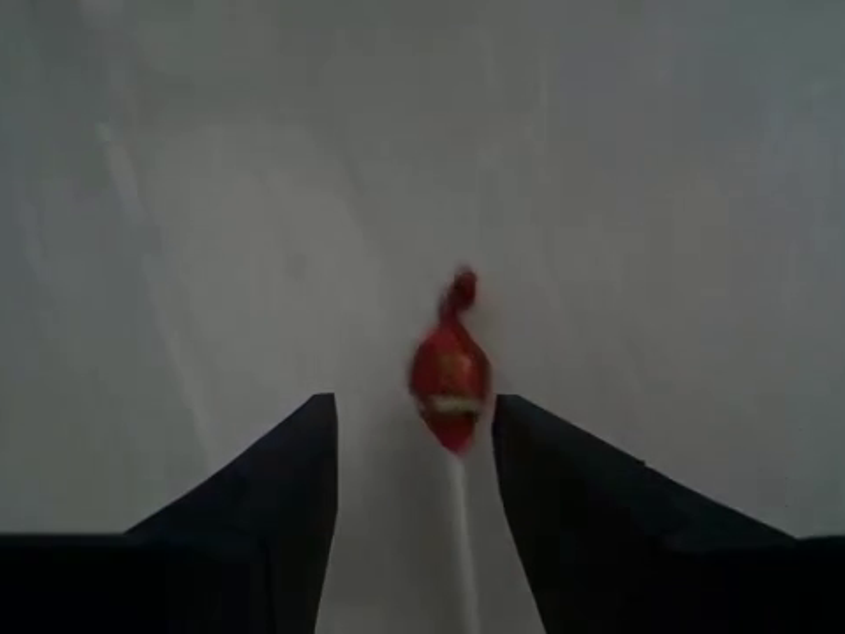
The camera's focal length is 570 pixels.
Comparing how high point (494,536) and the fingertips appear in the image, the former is lower.
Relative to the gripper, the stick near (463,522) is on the right.
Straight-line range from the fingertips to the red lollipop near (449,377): 3.2 centimeters.
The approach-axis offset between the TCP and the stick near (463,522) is 1.6 centimeters.
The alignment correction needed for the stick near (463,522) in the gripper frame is 1.3 centimeters to the right and 3.9 centimeters down.
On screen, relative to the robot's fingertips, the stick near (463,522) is lower.
